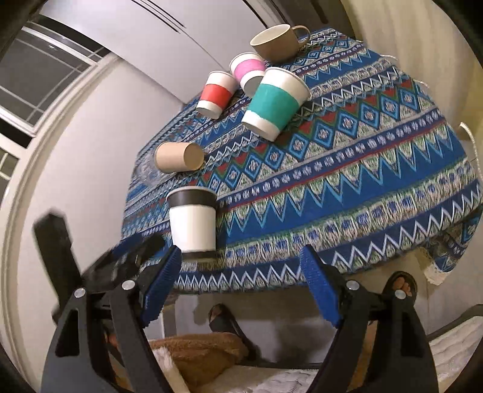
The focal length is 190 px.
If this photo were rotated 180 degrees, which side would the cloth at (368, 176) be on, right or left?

left

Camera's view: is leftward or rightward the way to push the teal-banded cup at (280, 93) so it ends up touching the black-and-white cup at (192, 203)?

leftward

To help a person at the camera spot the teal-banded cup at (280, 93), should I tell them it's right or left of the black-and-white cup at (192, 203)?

right

